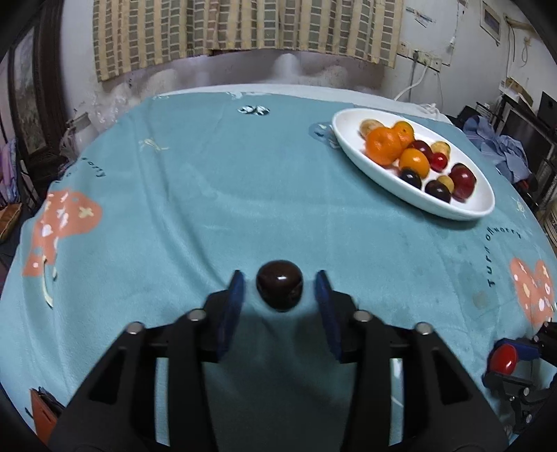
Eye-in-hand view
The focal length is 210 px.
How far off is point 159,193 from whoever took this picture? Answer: approximately 17.4 cm
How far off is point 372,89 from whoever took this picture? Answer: approximately 88.4 cm
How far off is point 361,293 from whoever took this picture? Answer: approximately 13.1 cm
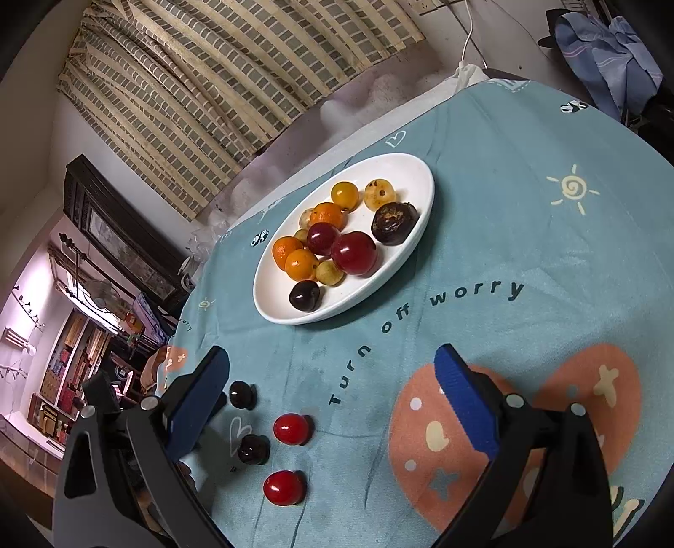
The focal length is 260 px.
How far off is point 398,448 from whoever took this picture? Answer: approximately 13.2 cm
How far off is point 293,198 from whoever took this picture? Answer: approximately 54.9 cm
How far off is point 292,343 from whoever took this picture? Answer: approximately 26.7 cm
